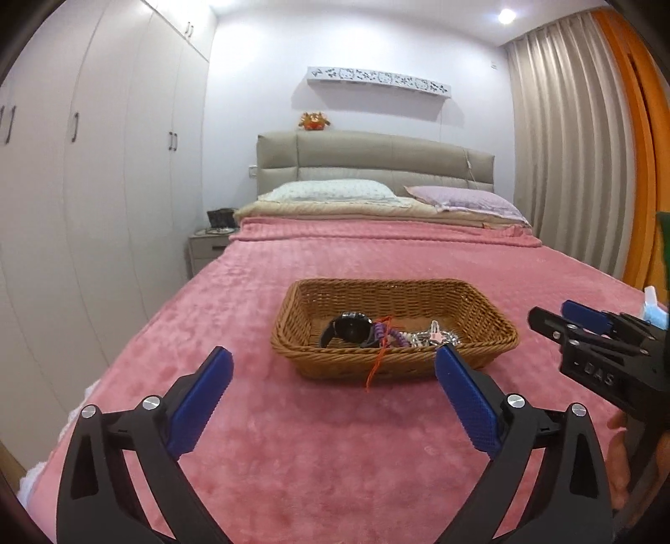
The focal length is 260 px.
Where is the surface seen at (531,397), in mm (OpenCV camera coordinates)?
(235, 144, 216)

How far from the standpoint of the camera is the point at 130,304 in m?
0.990

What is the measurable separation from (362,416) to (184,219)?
1.807 meters

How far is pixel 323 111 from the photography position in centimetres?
170.2

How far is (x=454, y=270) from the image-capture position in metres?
0.652

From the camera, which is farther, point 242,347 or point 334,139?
point 334,139

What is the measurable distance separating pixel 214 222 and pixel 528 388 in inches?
81.29

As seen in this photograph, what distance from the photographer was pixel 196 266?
164.5cm

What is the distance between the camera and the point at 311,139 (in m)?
1.614

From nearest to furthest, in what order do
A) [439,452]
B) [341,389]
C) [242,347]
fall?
1. [439,452]
2. [341,389]
3. [242,347]

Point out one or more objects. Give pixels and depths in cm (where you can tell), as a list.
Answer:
- woven basket [394, 364]: 25.2 cm
- nightstand [210, 247]: 161.1 cm
- pink blanket [335, 440]: 19.9 cm
- purple coil tie [385, 335]
- black watch [350, 329]: 30.7 cm

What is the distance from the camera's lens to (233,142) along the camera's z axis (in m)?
1.721

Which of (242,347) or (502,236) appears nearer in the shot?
(242,347)

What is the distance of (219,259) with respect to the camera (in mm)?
716

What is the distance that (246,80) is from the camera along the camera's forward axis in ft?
5.055

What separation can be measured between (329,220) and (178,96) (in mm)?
1388

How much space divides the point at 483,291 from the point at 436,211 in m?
0.833

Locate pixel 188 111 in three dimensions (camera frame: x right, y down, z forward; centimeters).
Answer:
(-105.7, -118.8, 134.7)
